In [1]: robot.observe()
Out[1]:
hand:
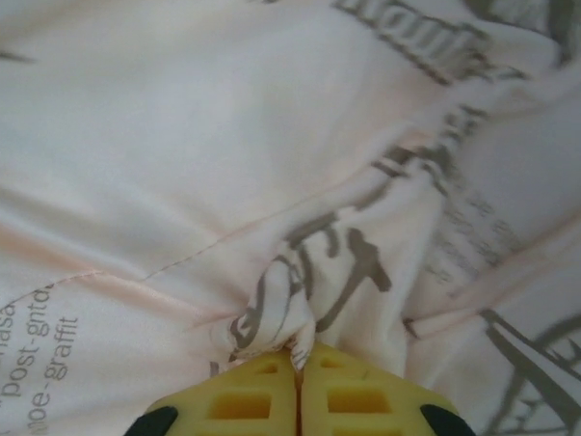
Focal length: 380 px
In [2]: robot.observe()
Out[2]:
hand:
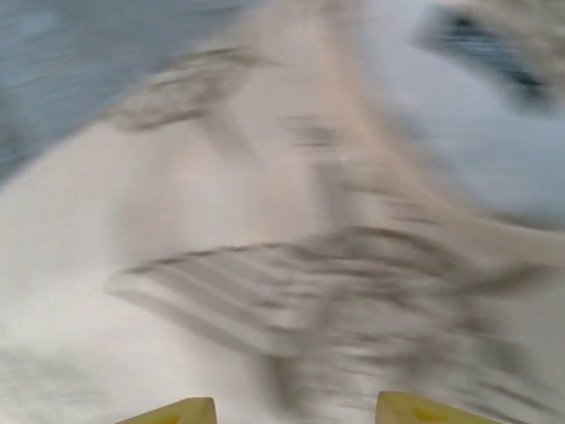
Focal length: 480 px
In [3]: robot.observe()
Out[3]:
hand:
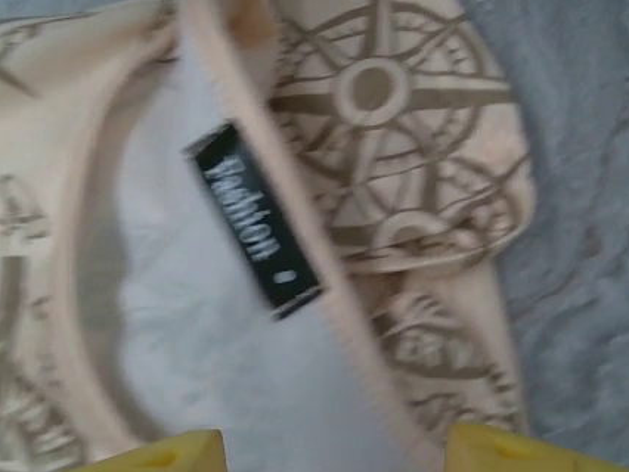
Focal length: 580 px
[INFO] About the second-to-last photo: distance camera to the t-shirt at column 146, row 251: 196 millimeters
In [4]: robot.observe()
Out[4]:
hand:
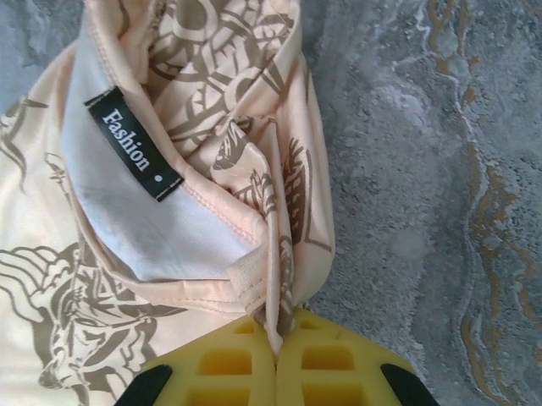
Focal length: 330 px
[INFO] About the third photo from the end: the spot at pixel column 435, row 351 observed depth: 181 millimeters
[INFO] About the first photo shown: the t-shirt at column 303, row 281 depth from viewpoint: 91 millimeters
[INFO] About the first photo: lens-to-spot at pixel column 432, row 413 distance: 60 millimeters
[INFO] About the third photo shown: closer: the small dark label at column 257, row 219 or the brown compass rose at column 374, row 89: the small dark label
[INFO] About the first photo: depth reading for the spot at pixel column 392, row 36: 99 millimeters
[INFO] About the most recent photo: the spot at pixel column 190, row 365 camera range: 64 millimeters
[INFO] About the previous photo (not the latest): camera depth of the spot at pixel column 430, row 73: 175 millimeters
